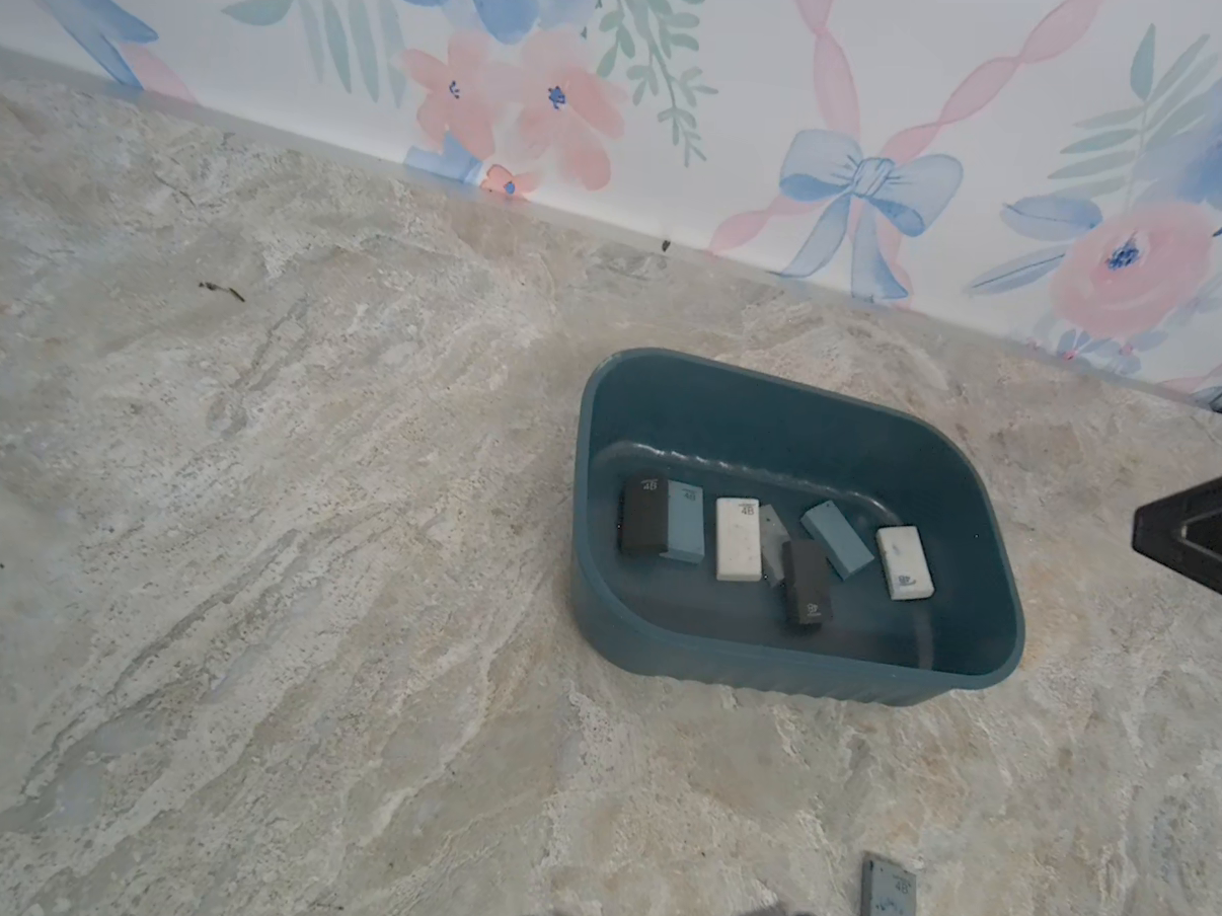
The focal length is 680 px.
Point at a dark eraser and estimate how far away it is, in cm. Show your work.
Location: (645, 492)
Edge pixels: (642, 554), (646, 474)
Span in the image = √((646 − 642)² + (554 − 474)²) = 80 px
Physical span ≈ 4.5 cm
Depth = focal length × physical span / span in the image = 680 × 4.5 / 80 = 38.2 cm
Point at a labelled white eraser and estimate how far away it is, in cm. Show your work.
Location: (909, 582)
Edge pixels: (896, 527), (913, 598)
Span in the image = √((913 − 896)² + (598 − 527)²) = 73 px
Physical span ≈ 4.5 cm
Depth = focal length × physical span / span in the image = 680 × 4.5 / 73 = 41.9 cm
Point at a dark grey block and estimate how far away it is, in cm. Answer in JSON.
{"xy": [889, 894], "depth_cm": 32.4}
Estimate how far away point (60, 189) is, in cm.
36.4
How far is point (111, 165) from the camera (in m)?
0.38
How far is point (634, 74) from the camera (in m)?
0.45
